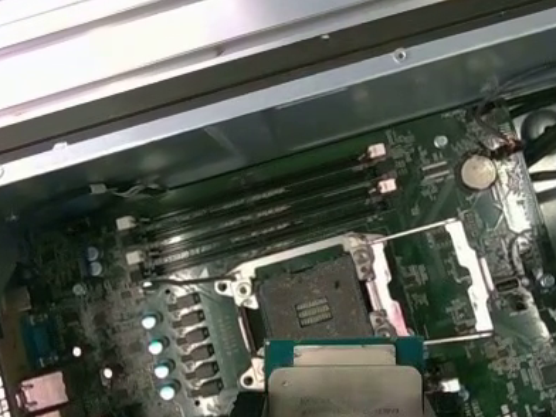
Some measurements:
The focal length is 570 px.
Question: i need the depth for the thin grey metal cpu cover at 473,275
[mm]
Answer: 311 millimeters

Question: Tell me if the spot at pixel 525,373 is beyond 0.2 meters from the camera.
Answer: Yep

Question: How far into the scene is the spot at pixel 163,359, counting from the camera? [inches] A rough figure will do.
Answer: 13 inches

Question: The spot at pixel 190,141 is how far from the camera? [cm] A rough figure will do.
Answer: 26 centimeters

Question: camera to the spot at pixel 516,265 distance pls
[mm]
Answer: 317 millimeters

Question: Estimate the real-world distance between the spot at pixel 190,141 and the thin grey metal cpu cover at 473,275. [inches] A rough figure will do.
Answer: 7 inches

